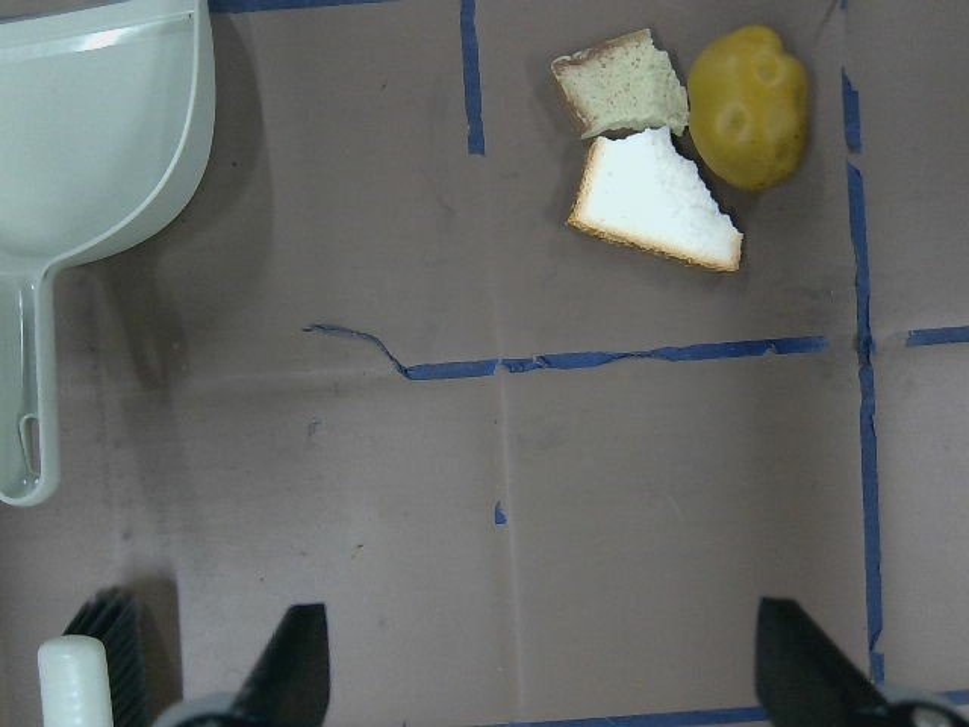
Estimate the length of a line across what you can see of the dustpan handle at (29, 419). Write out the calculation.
True span: about 12.2 cm
Edges: (29, 276), (29, 503)
Span in the image = 503 - 276 = 227 px
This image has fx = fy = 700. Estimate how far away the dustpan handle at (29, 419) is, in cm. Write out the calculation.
Distance from the camera = focal length * true span / span in the image = 700 * 12.2 / 227 = 37.6 cm
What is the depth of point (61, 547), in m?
0.456
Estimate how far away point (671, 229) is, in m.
0.431
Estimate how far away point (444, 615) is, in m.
0.457
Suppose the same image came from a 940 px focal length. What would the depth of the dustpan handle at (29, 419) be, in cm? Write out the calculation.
Distance from the camera = focal length * true span / span in the image = 940 * 12.2 / 227 = 50.5 cm
